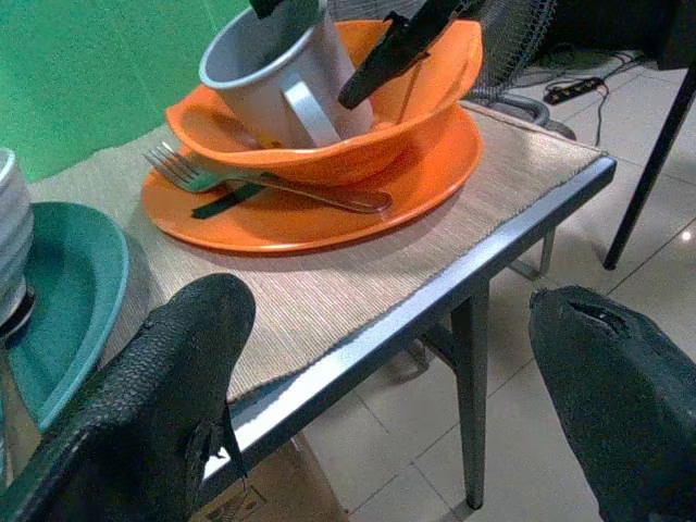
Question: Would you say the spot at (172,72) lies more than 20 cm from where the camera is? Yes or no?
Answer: Yes

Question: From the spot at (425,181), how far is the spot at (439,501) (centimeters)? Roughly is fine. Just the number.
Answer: 68

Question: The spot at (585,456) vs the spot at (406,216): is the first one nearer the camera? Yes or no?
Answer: Yes

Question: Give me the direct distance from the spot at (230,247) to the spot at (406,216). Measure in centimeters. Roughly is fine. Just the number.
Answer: 10

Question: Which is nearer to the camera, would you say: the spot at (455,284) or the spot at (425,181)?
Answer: spot at (455,284)

